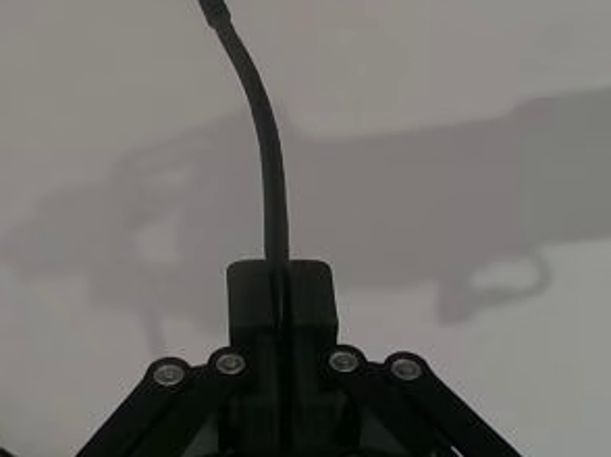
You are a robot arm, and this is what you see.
How much extra depth does the spot at x=337, y=67 have over the spot at x=541, y=341?
A. 5.0 centimetres
B. 9.9 centimetres
B. 9.9 centimetres

Tell me how far into the scene the spot at x=512, y=92 sits, measured from the camera.
A. 35.6 centimetres
B. 70.8 centimetres
A. 35.6 centimetres

Depth of the spot at x=117, y=36 from the viewer?
A. 73.9 centimetres
B. 13.0 centimetres
C. 23.2 centimetres
D. 41.4 centimetres
D. 41.4 centimetres

Which is nearer to the camera, would you say: the spot at x=171, y=96 or the spot at x=537, y=235?
A. the spot at x=171, y=96
B. the spot at x=537, y=235
B. the spot at x=537, y=235

From the viewpoint of this shot, is the spot at x=158, y=343 under 13 centimetres away?
A. No
B. Yes
A. No

Report the point-to-point distance between the spot at x=537, y=235 and the spot at x=541, y=341.
A. 9.7 centimetres
B. 21.2 centimetres
C. 4.5 centimetres
C. 4.5 centimetres

